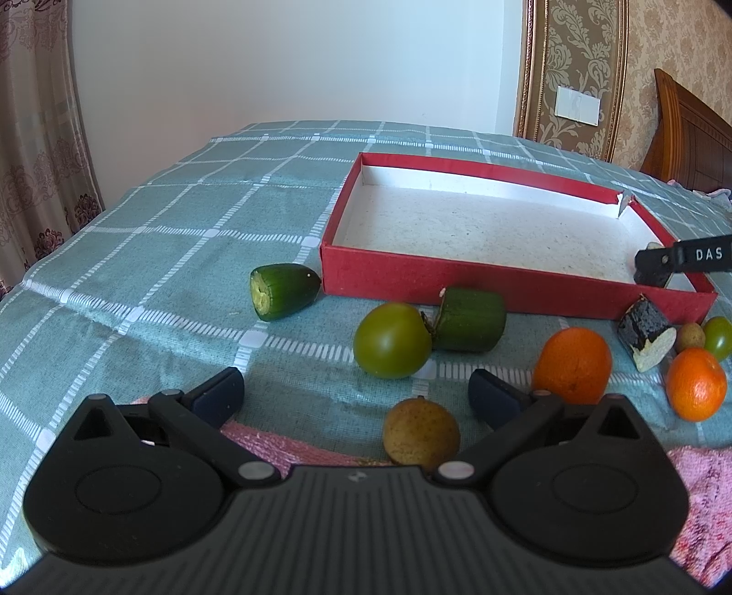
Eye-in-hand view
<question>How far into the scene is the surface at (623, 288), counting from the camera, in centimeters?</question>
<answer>Around 16.2 centimeters</answer>
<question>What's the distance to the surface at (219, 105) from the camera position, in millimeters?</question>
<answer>Around 737 millimeters</answer>
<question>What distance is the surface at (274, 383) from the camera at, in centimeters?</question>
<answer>Around 15.5 centimeters</answer>
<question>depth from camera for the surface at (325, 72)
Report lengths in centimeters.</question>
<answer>Around 72.1 centimeters</answer>
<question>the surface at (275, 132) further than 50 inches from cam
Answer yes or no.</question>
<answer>No</answer>
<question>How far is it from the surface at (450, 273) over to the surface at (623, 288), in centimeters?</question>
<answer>Around 11.4 centimeters</answer>
